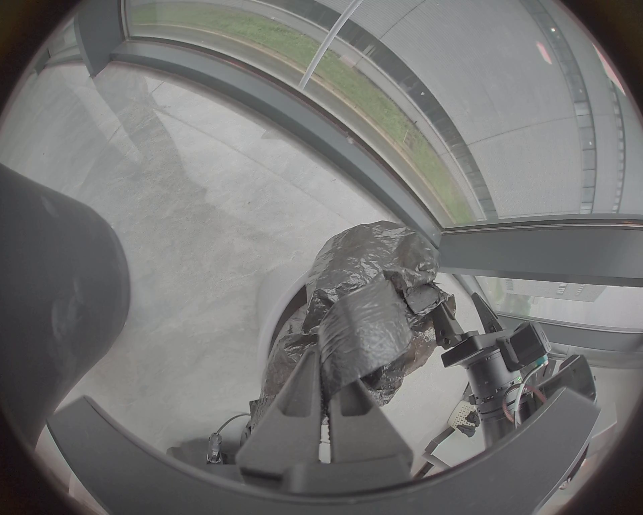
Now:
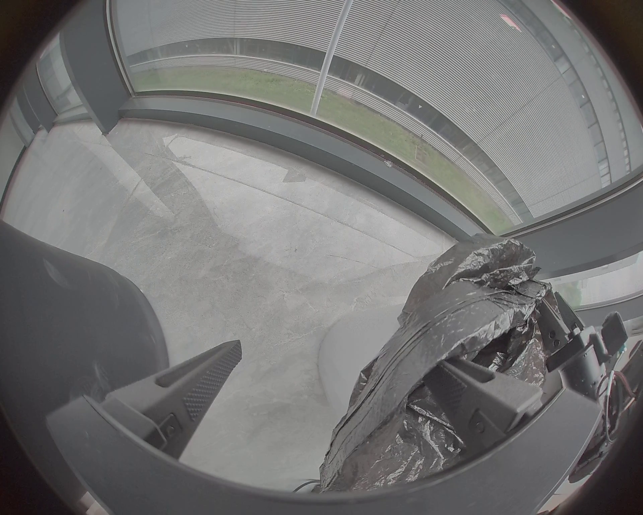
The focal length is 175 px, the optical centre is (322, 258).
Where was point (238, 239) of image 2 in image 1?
[201, 187]
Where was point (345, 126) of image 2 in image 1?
[318, 99]
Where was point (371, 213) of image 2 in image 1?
[324, 181]
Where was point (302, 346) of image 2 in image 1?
[244, 285]
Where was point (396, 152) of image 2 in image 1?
[361, 131]
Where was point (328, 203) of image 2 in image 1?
[286, 166]
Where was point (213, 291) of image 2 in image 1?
[174, 230]
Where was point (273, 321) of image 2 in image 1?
[221, 260]
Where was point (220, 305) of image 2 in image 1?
[179, 243]
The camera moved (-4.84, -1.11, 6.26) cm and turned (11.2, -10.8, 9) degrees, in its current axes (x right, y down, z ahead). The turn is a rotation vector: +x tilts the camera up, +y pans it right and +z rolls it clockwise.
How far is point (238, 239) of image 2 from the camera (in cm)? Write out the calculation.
In image 1: (201, 187)
Lens distortion: too large to triangulate
Depth: about 30.0 cm
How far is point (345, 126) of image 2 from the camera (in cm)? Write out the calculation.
In image 1: (318, 99)
Lens distortion: too large to triangulate
Depth: about 34.2 cm
